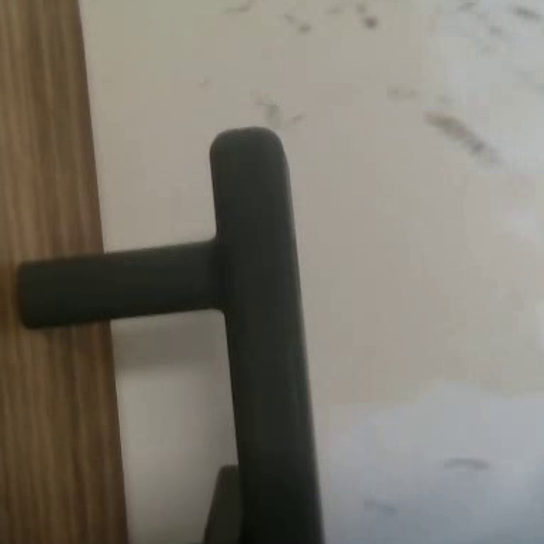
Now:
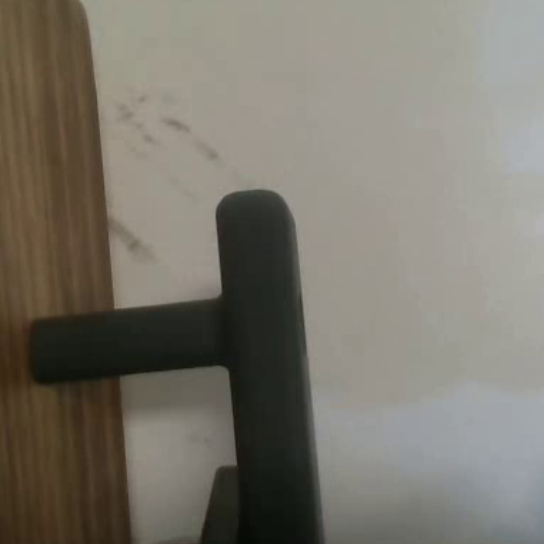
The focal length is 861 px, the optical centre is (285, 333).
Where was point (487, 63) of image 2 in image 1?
out of view
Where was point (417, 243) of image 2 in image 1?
out of view
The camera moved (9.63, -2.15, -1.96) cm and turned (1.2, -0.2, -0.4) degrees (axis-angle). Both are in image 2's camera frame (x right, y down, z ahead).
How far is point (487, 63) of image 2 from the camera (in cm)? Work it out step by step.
In image 1: out of view, so can't triangulate
Estimated depth ≈ 22.6 cm
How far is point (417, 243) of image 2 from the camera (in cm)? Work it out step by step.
In image 1: out of view, so can't triangulate
Estimated depth ≈ 22.6 cm
